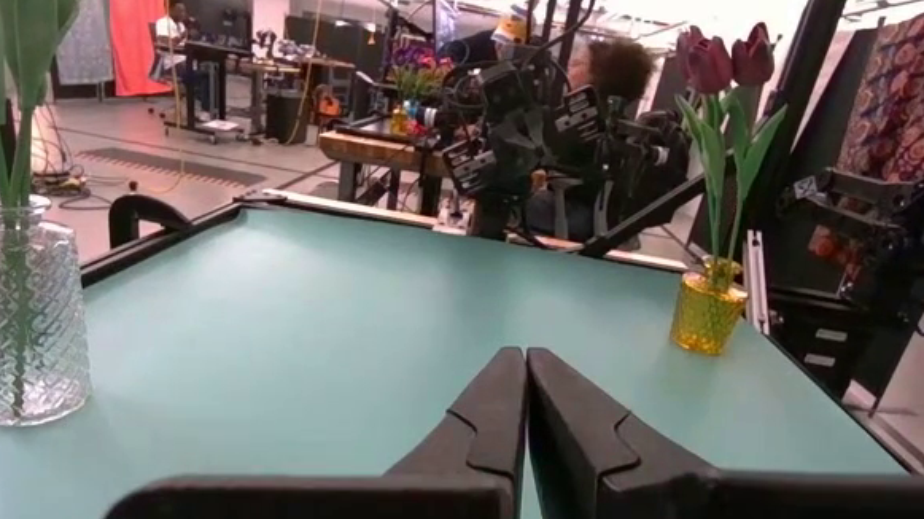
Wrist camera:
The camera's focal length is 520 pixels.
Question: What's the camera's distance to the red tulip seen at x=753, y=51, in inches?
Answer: Somewhere near 17.2 inches.

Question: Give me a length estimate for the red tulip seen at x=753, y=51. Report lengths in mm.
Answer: It's about 44 millimeters long.

